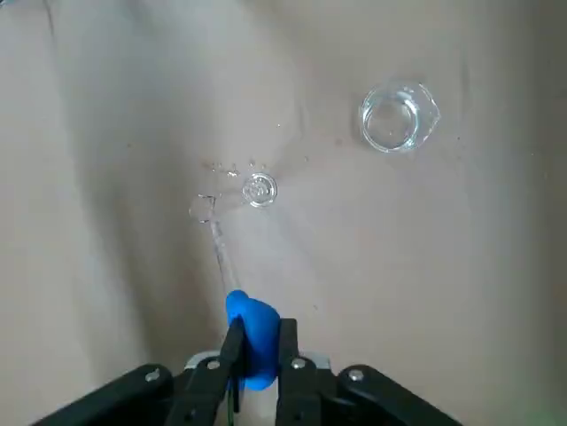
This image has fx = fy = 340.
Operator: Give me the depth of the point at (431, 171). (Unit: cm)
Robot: about 54.3 centimeters
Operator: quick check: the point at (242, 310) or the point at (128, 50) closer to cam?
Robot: the point at (242, 310)
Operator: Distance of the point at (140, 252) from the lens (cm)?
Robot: about 66.6 centimeters
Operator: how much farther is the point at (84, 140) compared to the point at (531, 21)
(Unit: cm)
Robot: about 16.6 centimeters
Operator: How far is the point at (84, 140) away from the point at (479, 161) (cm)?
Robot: about 69.8 centimeters
